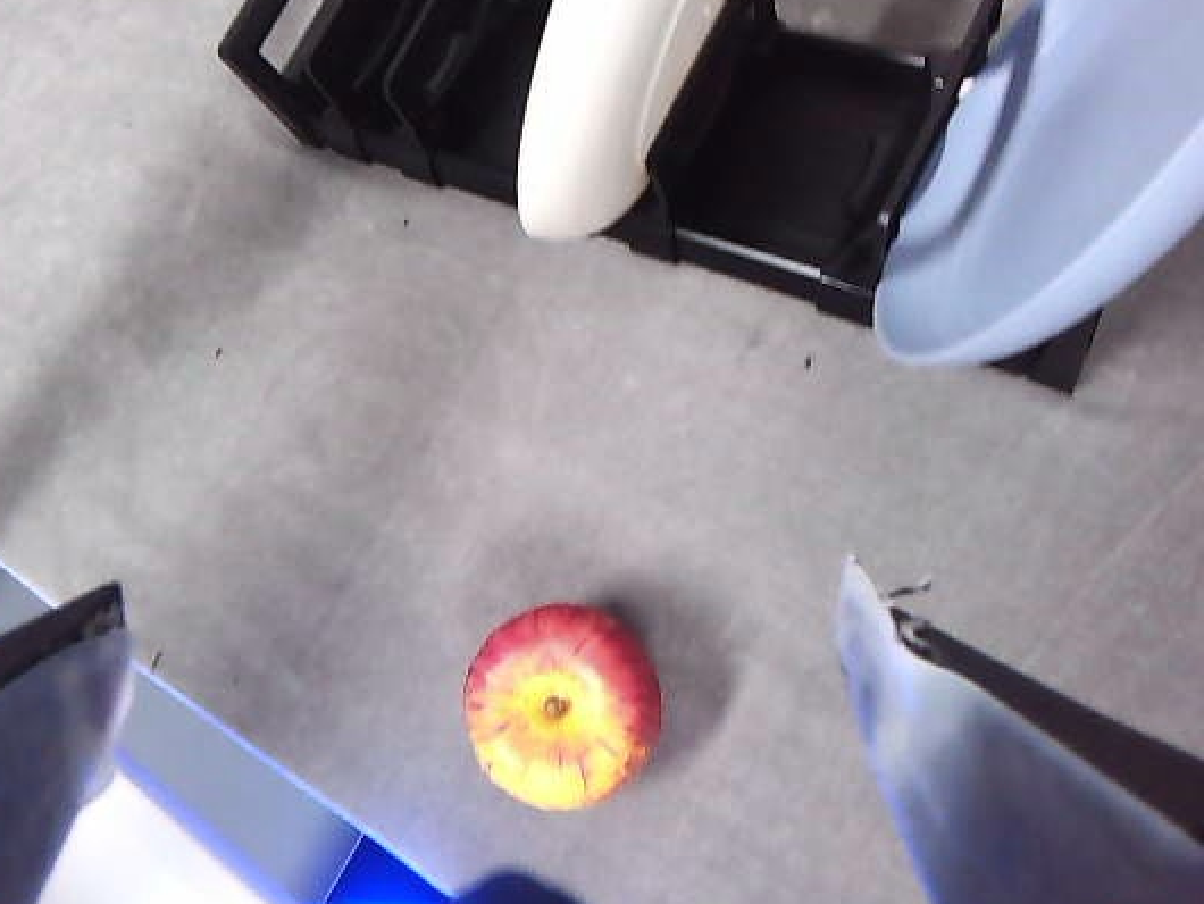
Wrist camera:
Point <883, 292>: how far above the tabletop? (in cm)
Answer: 2.8cm.
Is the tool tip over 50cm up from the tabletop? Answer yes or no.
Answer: No.
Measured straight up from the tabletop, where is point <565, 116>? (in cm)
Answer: 15.4cm.
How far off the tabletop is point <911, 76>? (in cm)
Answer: 1.7cm.
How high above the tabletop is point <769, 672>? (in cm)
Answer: 0.0cm.
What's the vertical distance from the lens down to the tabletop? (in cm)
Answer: 41.4cm.
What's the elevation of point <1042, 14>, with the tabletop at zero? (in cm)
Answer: 3.5cm.
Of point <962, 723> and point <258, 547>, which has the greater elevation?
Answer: Point <962, 723>.
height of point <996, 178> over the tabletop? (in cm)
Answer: 1.8cm.
